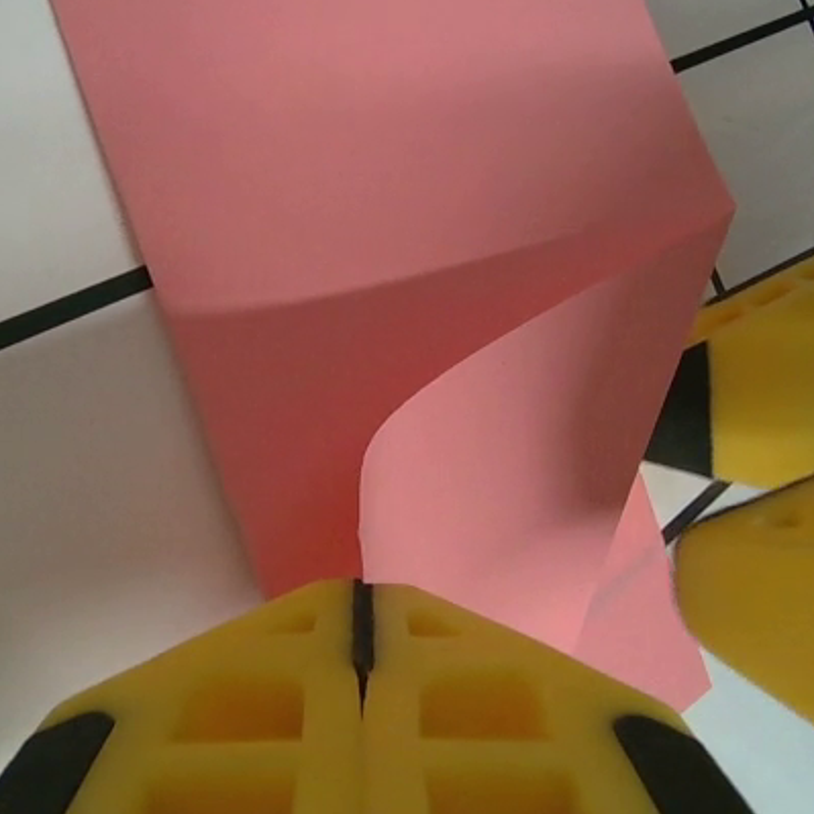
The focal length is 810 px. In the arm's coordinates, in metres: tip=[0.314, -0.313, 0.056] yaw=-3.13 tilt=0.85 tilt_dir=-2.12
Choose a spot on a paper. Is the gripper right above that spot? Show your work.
Paper: pixel (339, 164)
Spot straight below the gripper: (215, 595)
Offset right in the image ≈ 0.020 m
Offset up in the image ≈ 0.078 m
Image right, in the arm's axes = (cos(yaw), sin(yaw)) = (cos(-3.13), sin(-3.13)) = (-1.000, -0.012)
Image up, in the arm's axes = (-sin(yaw), cos(yaw)) = (0.012, -1.000)
Move = offset right * image right + offset up * image up = 0.020 * (-1.000, -0.012) + 0.078 * (0.012, -1.000) = (-0.019, -0.078) m
New position = tip + move = (0.314, -0.313) + (-0.019, -0.078) = (0.295, -0.391) m
Length of the move = sqrt((-0.019)^2 + (-0.078)^2) = 0.080 m
Lined up (within 0.02 m)? 0.080 >= 0.02, so no
